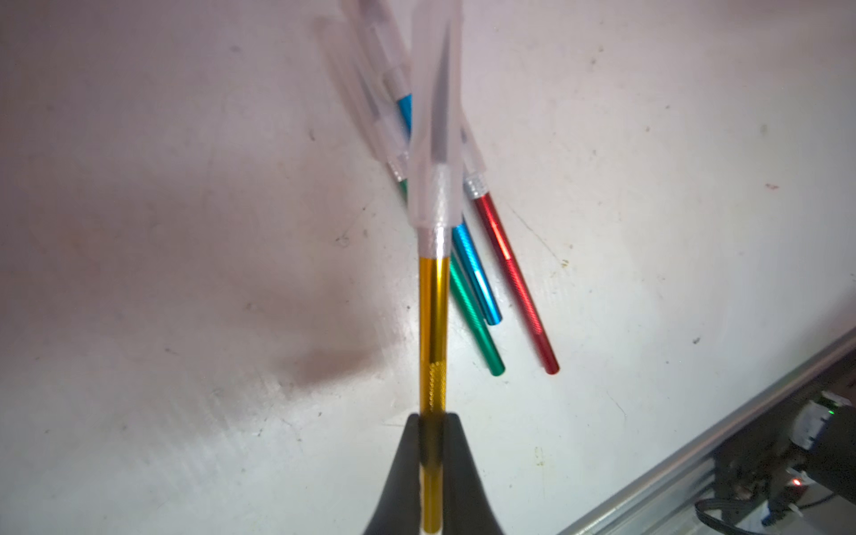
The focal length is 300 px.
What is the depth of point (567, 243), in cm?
14.4
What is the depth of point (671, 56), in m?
0.143
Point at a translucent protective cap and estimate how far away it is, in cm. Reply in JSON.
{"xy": [379, 116], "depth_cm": 10.7}
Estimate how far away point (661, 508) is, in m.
0.212
